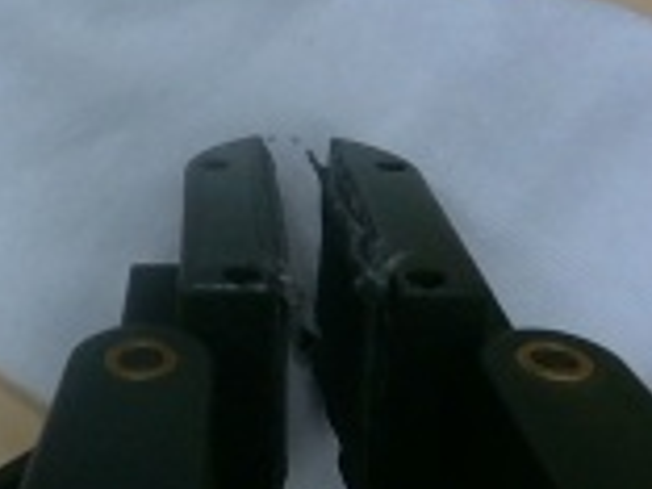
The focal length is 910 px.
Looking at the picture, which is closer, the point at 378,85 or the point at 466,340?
the point at 466,340

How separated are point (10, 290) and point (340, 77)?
43mm

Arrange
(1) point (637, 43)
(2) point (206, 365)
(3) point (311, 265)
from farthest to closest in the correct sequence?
(1) point (637, 43) > (3) point (311, 265) > (2) point (206, 365)

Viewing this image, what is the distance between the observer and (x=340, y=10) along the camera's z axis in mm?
105

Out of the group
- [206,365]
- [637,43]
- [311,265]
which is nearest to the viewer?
[206,365]

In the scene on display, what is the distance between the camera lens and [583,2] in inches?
5.23

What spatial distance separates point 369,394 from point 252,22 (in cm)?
4.5

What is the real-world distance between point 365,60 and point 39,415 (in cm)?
5.3

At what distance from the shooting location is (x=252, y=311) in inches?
3.00

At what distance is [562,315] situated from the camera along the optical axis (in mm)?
105

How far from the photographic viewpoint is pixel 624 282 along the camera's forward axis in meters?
0.11

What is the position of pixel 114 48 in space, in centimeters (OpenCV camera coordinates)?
(-2.4, -2.3, 10.2)

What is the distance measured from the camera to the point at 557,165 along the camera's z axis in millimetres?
109

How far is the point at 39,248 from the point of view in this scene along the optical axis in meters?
0.09

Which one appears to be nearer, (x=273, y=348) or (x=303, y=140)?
(x=273, y=348)

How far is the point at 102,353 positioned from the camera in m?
0.07

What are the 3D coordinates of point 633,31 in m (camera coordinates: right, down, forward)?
(0.043, -0.031, 0.134)

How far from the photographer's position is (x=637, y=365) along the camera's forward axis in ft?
0.35

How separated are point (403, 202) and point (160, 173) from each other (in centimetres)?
2.6

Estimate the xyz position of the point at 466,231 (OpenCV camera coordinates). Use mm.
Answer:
(15, -2, 103)

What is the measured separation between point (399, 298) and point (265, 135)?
0.03m

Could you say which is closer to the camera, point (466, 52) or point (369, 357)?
point (369, 357)
